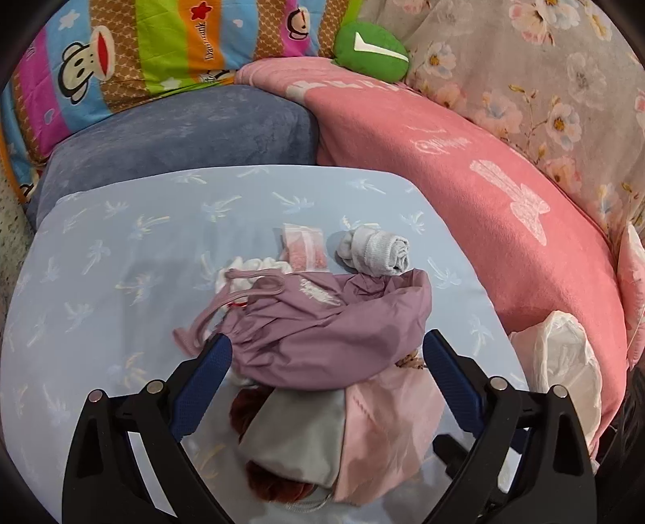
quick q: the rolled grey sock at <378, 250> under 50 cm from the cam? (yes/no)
yes
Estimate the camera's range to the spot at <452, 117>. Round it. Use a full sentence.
The distance from the camera to the spot at <452, 117> is 68 cm.
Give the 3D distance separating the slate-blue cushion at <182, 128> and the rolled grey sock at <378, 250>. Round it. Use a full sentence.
Taking depth into account, the slate-blue cushion at <182, 128> and the rolled grey sock at <378, 250> are 49 cm apart.
